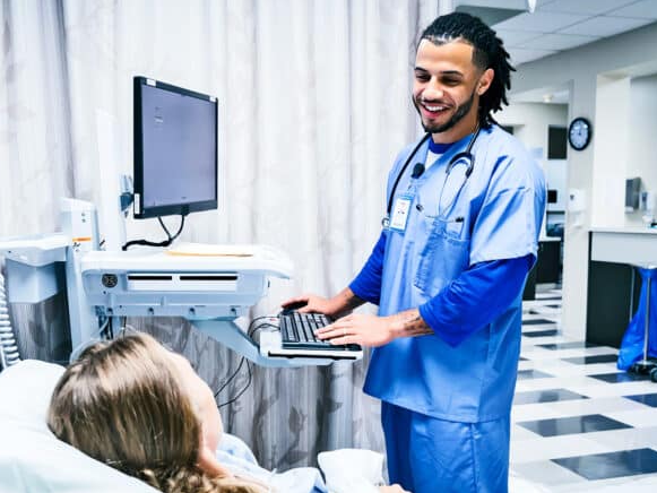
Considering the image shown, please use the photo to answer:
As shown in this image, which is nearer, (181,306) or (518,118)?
(181,306)

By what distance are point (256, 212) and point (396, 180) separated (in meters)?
0.56

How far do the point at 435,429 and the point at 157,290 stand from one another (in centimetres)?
72

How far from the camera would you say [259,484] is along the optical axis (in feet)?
2.91

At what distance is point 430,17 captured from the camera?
2.14 m

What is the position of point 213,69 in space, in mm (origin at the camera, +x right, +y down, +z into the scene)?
(-369, -565, 2003)

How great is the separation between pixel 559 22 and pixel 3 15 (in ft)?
12.7

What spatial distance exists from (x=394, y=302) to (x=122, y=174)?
2.59 ft

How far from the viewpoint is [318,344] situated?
4.54ft

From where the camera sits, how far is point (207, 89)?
2.00m

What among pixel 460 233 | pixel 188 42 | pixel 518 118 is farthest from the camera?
pixel 518 118

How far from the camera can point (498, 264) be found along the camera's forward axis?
1.38m

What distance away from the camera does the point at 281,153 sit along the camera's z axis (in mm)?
2070

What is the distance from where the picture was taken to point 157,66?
196 cm

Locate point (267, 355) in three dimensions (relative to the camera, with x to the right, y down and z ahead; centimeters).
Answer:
(-13, 23, 135)

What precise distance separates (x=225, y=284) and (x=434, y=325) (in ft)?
1.59

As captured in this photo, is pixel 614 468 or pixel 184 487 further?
pixel 614 468

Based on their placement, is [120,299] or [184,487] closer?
[184,487]

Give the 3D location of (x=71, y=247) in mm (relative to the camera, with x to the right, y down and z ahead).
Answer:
(-626, 1, 1518)

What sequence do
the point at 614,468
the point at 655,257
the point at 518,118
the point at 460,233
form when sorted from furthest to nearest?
the point at 518,118 > the point at 655,257 > the point at 614,468 > the point at 460,233

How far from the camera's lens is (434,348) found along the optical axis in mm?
1503

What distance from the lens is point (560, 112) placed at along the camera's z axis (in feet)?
26.9

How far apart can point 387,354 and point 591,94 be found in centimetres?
421
